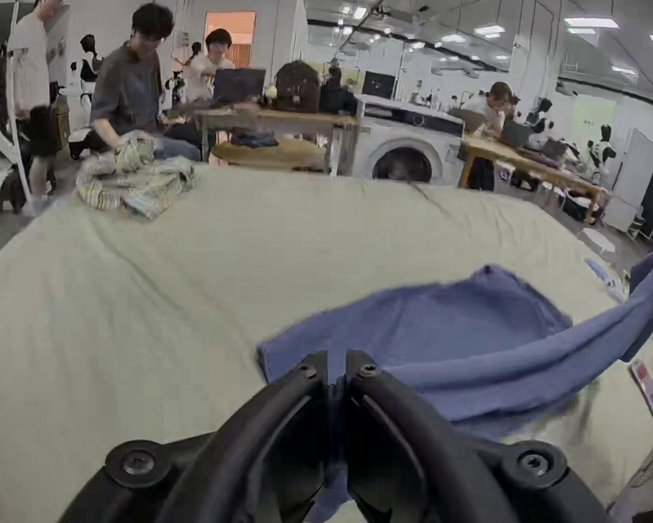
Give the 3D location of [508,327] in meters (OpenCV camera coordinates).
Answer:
(0.330, 0.129, 0.420)

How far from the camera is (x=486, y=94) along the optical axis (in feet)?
5.650

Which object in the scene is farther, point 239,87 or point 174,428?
point 239,87

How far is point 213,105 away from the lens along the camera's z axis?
110.4 cm

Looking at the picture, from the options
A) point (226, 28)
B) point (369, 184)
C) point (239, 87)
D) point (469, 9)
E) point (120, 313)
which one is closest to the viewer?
point (120, 313)

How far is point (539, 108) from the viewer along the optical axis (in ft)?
9.511

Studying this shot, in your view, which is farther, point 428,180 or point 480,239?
point 428,180

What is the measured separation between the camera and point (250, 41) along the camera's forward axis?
4.238m

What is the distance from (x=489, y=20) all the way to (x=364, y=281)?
8345 mm

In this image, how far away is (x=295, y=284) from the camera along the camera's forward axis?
1.522ft

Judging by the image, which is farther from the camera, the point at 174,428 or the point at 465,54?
the point at 465,54

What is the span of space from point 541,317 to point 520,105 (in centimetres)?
644.0

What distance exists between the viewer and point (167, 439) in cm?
22.8

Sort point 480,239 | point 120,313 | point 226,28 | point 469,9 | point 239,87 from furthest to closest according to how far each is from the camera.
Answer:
point 469,9, point 226,28, point 239,87, point 480,239, point 120,313

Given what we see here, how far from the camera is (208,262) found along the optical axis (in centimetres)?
47.2

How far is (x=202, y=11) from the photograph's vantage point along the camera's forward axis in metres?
3.586

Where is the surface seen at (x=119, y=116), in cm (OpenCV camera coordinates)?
(-106.7, -70.5, 98.8)

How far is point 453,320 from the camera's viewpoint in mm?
424

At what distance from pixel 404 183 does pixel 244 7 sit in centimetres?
585.3

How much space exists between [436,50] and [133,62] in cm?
809.6

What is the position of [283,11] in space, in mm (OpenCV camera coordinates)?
(-926, -5012, 3892)

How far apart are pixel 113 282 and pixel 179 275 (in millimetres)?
125

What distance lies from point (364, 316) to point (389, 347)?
6.5 cm
